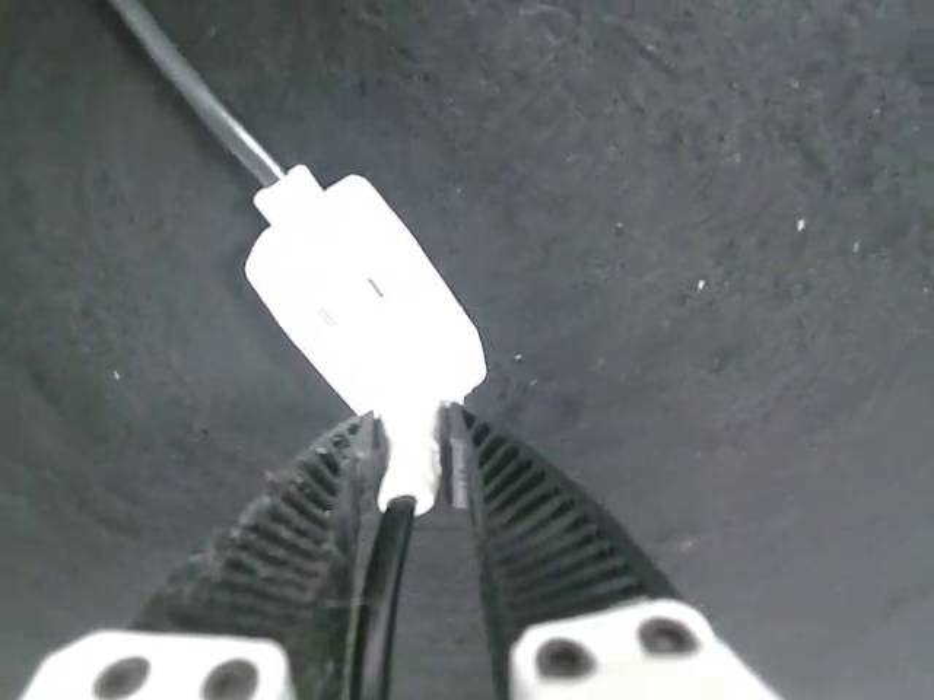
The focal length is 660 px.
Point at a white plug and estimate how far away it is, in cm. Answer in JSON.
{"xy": [348, 283], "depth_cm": 14.1}
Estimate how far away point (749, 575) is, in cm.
20.5
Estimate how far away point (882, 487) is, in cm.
19.3
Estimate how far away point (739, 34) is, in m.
0.13
